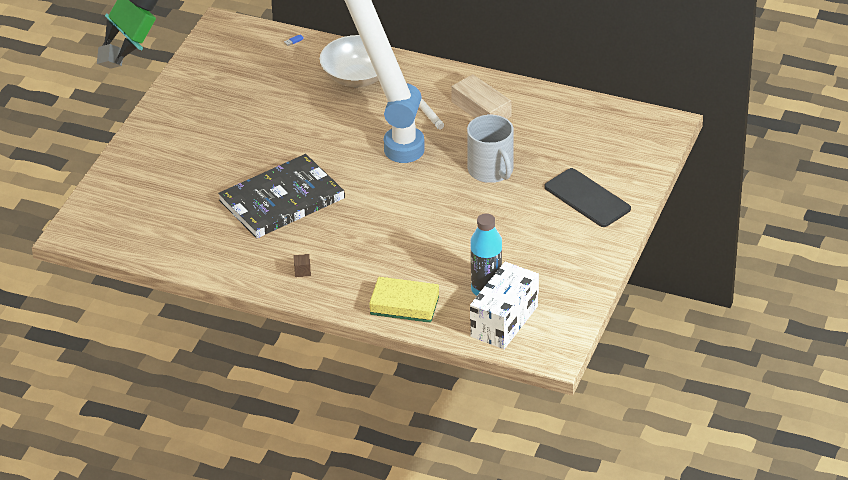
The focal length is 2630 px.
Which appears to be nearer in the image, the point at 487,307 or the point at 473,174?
the point at 487,307

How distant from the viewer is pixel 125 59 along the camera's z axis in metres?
6.24

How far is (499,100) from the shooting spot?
190.31 inches

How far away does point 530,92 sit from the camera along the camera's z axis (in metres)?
4.91

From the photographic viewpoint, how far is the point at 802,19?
248.19 inches

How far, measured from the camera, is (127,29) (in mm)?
4751

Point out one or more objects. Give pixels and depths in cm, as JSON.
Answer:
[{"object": "phone", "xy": [587, 197], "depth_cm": 467.4}, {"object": "bowl", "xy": [348, 62], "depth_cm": 498.4}]

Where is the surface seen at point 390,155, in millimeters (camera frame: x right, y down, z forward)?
(-61, -153, 4763)

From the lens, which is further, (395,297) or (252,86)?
(252,86)

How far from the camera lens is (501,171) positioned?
470.4 centimetres

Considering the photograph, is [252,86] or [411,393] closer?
[252,86]

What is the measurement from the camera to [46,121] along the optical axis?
19.919 feet

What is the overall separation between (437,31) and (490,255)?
1.04 metres

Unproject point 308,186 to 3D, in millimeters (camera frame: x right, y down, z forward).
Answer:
(-206, -95, 4698)

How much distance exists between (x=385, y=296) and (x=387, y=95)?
0.42m

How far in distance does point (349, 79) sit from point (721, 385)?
1.08 meters

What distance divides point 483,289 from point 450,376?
3.409ft

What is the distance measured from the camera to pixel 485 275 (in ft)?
14.63
